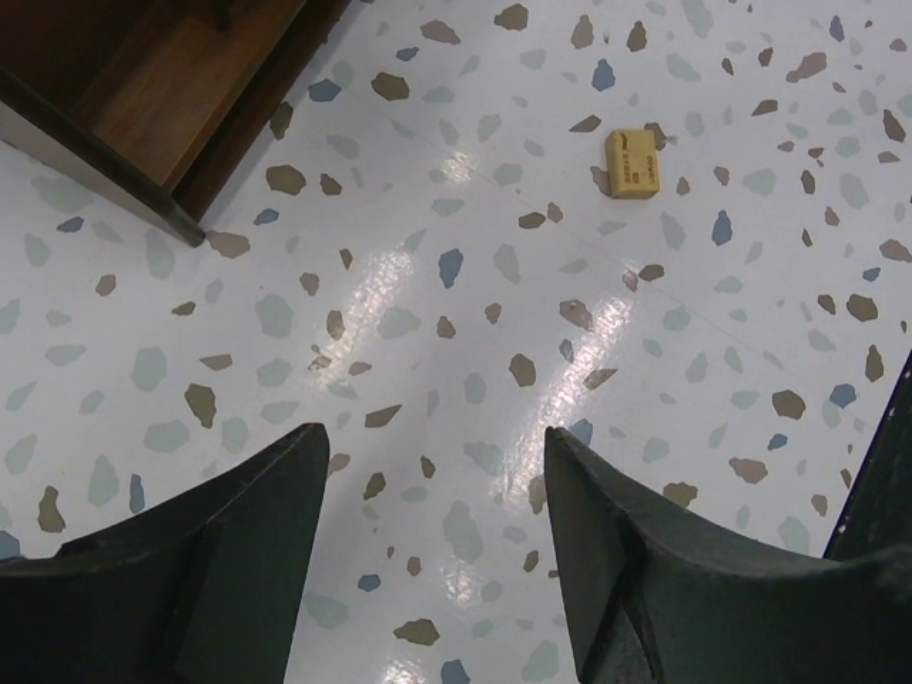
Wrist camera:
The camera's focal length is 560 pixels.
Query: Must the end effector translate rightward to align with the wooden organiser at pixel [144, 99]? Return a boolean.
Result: False
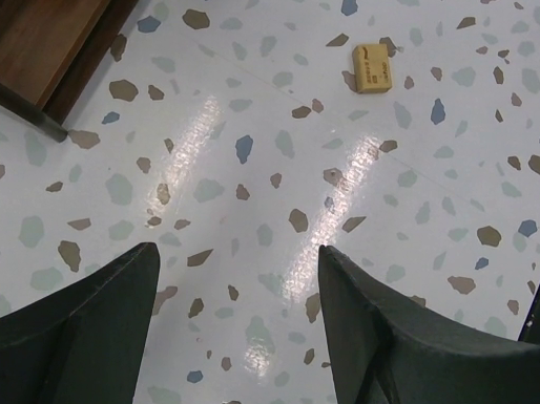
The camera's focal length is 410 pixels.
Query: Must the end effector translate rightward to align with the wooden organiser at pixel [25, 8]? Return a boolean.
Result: False
